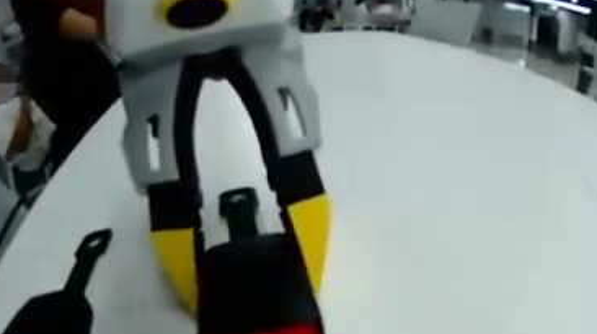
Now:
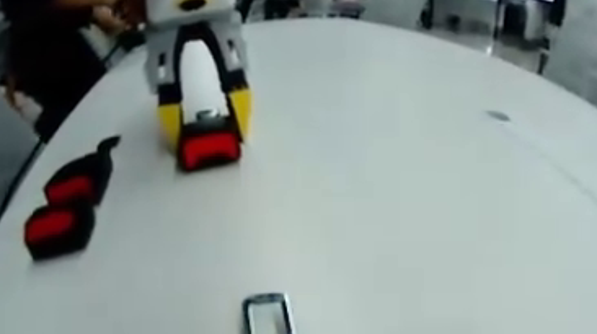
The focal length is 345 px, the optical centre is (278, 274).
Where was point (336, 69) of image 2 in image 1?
[414, 109]
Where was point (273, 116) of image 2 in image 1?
[352, 211]
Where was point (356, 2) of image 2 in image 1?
[391, 14]
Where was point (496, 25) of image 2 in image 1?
[530, 37]
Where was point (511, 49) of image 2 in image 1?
[545, 62]
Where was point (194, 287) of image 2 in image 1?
out of view
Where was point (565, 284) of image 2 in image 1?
out of view
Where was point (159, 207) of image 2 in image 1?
out of view
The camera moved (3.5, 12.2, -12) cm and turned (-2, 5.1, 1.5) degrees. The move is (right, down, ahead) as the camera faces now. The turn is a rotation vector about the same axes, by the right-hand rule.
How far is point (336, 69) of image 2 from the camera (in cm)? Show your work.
Match in image 1: (414, 109)
Lens distortion: too large to triangulate
Estimated depth ≈ 50.8 cm
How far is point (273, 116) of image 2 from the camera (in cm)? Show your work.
Match in image 1: (352, 211)
Lens distortion: too large to triangulate
Estimated depth ≈ 35.0 cm
